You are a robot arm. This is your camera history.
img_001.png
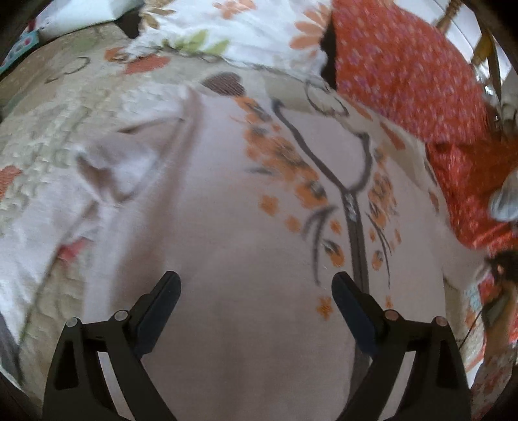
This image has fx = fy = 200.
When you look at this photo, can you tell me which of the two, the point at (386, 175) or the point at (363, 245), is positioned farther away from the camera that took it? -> The point at (386, 175) lies farther out.
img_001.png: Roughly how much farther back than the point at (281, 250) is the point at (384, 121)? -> 25.5 centimeters.
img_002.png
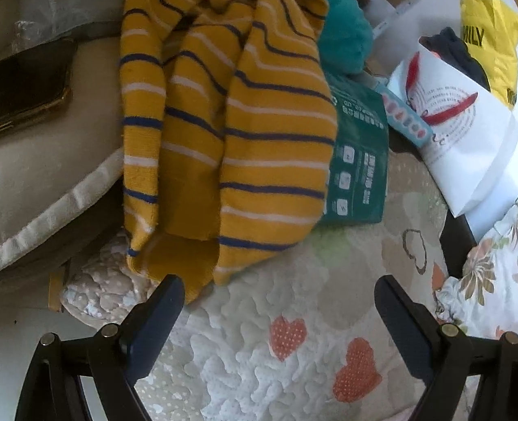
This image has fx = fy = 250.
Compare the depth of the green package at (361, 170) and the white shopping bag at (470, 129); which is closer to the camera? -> I'd say the green package.
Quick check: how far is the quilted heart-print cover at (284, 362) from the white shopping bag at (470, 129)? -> It comes to 58.4 centimeters.
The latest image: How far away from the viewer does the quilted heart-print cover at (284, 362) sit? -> That's 20.8 centimeters.
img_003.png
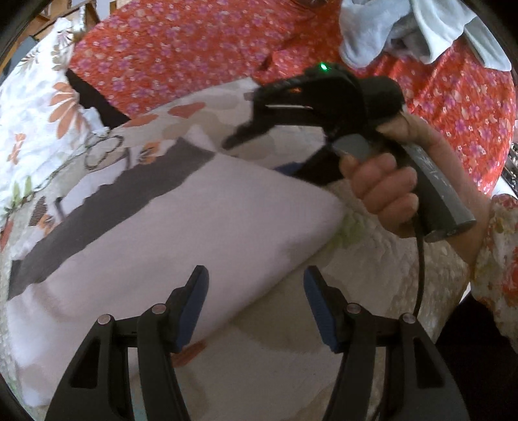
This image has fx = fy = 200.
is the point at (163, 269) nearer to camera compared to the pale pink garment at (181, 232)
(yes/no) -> Yes
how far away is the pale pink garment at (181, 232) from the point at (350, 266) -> Somewhere around 15.8 centimeters.
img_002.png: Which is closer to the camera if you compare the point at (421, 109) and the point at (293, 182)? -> The point at (293, 182), it seems.
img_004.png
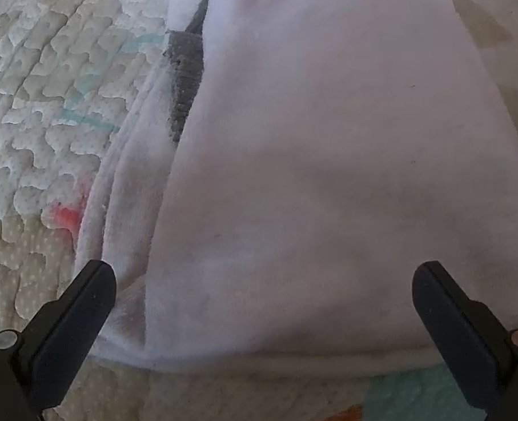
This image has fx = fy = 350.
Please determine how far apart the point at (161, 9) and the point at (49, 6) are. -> The distance is about 11.1 centimeters.
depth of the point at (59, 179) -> It's about 16.7 centimeters away.
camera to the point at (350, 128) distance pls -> The point at (350, 128) sits about 14.4 centimeters away.
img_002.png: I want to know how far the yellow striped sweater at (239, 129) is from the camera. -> Roughly 17.0 centimeters.
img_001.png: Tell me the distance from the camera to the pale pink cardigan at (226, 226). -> It's about 14.8 centimeters away.
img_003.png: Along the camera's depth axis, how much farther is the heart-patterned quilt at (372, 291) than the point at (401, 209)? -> 4.1 centimeters.
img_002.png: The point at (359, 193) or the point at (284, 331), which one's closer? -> The closer one is the point at (284, 331).
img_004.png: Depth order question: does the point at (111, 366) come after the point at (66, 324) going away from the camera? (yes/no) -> Yes
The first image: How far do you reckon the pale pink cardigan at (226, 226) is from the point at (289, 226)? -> About 5.3 centimeters, straight-line.
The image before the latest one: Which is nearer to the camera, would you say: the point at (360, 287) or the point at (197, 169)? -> The point at (360, 287) is the nearer one.
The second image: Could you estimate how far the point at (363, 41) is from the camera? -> About 29.3 centimeters.
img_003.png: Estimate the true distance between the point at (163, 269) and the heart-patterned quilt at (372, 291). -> approx 18.2 centimeters
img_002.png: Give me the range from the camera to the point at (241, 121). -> 17.0 centimeters.
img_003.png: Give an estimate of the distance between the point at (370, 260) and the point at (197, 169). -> Around 21.2 centimeters, point to point.
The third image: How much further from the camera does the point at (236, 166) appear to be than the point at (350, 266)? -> 5.9 centimeters, approximately.
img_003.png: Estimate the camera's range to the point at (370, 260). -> It's roughly 16.7 centimeters from the lens.
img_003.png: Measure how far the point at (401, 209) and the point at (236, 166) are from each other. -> roughly 17.3 centimeters
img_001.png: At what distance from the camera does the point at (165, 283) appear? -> I'd say 9.3 centimeters.
